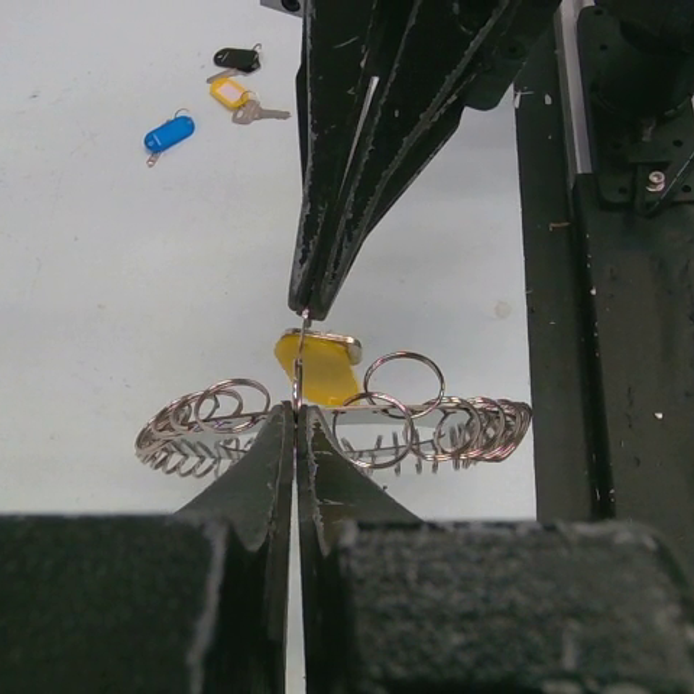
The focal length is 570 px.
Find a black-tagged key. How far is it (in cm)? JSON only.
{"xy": [243, 61], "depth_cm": 53.0}
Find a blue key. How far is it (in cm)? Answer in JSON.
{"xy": [166, 136], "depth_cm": 50.6}
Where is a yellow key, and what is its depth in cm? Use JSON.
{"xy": [227, 90], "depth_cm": 52.2}
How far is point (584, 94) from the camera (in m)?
0.438
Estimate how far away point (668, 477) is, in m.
0.325
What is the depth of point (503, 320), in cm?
38.9
